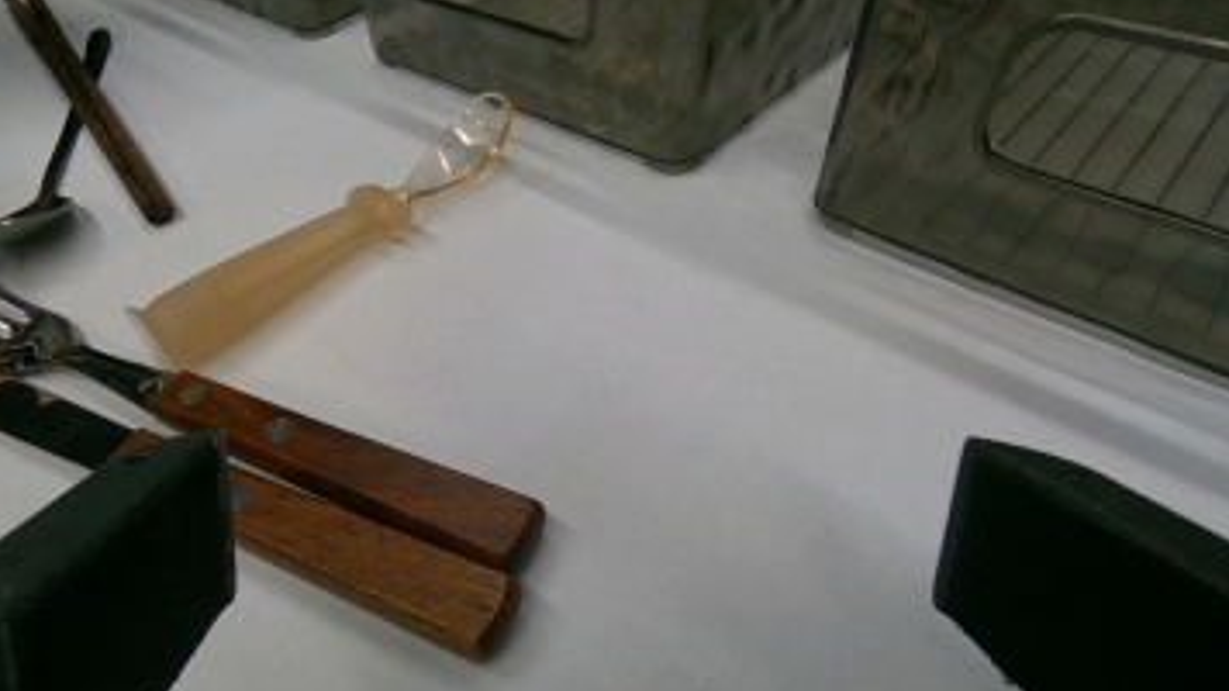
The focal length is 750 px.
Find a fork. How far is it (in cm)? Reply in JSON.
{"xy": [474, 516], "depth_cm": 14.5}
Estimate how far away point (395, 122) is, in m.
0.26
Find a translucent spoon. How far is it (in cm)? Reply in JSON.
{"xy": [219, 305], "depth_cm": 19.2}
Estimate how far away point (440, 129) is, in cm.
25.9
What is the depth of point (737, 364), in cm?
17.5
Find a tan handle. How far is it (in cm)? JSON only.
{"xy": [419, 585], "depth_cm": 13.5}
